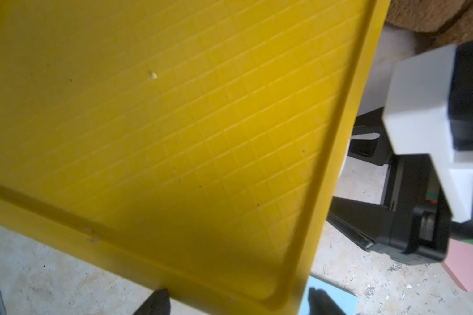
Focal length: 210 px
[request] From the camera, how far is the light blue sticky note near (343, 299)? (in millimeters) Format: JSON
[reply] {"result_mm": 298}
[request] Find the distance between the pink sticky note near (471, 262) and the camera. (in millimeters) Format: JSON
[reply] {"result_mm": 295}
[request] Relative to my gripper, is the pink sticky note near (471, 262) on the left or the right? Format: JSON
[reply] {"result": "right"}
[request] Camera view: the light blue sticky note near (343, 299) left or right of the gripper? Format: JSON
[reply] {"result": "right"}
